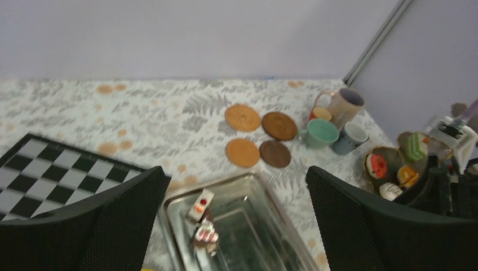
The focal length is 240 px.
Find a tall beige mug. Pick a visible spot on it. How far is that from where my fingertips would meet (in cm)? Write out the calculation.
Where the fingertips would meet: pixel (236, 168), depth ≈ 14.9 cm
Tall beige mug: pixel (344, 104), depth ≈ 69.8 cm
Ahead = object depth - fingertip depth = 69.8 - 14.9 = 54.9 cm
Right of the fingertips ≈ 30.3 cm
Down from the fingertips ≈ -11.5 cm
Straight-line distance = √(ahead² + right² + down²) = √(54.9² + 30.3² + (-11.5)²) = 63.8 cm
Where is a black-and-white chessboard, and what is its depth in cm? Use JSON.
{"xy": [39, 169], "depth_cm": 46.5}
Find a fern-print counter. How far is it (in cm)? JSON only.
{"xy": [141, 113], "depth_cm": 63.6}
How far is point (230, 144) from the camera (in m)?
0.64
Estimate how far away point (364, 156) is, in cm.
74.2
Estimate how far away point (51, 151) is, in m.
0.49
